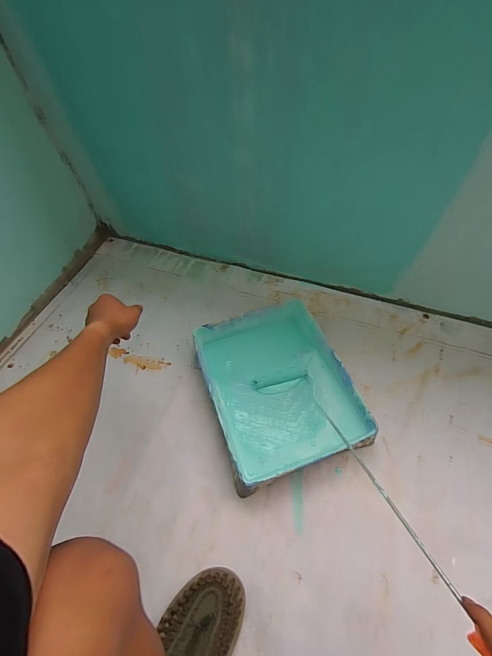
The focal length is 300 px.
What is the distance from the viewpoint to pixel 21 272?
687 millimetres

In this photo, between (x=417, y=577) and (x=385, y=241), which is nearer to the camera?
(x=417, y=577)

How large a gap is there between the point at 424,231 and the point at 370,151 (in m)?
0.18

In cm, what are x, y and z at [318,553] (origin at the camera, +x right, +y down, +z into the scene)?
(12.0, 37.5, 50.0)

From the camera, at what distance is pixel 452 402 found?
0.64m

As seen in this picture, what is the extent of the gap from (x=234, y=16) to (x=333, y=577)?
879 mm

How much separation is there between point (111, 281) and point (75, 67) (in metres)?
0.46

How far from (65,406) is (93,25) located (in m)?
0.65

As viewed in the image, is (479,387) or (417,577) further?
(479,387)

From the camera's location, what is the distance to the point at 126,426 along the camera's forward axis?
62.5 centimetres

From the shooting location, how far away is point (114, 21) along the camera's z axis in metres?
0.51

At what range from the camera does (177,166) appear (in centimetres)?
68.9

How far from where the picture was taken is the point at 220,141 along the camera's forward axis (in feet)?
2.00

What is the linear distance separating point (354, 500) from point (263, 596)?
0.698 ft

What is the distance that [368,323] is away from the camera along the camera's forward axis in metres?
0.76

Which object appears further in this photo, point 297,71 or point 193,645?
point 297,71

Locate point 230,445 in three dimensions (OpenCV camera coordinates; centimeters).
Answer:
(-2.8, 21.0, 53.9)

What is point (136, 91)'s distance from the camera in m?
0.58

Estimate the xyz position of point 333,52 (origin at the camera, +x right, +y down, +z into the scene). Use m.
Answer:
(0.131, -0.414, 0.453)

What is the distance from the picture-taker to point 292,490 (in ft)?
1.81

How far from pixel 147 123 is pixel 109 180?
0.22 meters

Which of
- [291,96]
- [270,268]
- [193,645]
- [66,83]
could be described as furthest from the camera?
[270,268]

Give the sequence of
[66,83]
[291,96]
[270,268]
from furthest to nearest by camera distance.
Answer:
1. [270,268]
2. [66,83]
3. [291,96]
